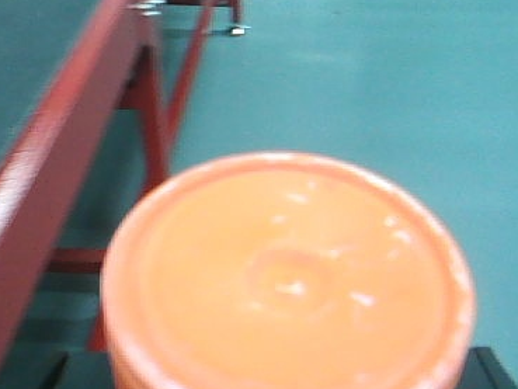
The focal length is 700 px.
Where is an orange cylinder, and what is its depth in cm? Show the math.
Location: (289, 301)
Edges: (111, 358), (463, 358)
Span in the image = 463 − 111 = 352 px
True span ≈ 4.4 cm
Distance from the camera = focal length × true span ÷ span in the image = 700 × 4.4 ÷ 352 = 8.8 cm
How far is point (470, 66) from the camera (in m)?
2.323
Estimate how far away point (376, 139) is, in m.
2.009
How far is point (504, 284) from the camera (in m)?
1.572
